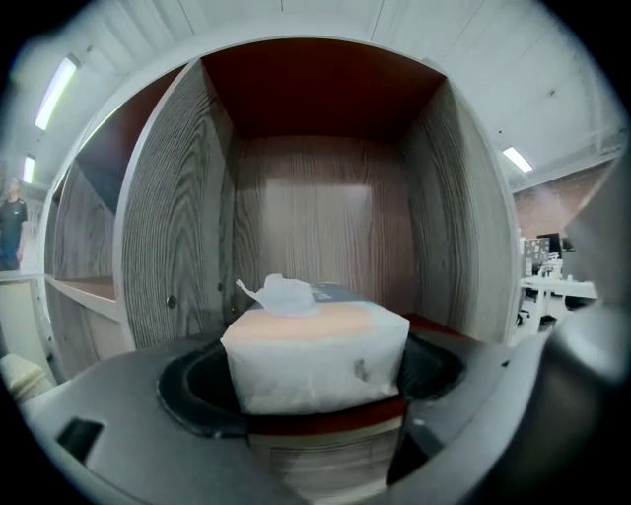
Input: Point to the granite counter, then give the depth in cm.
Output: Not in the image
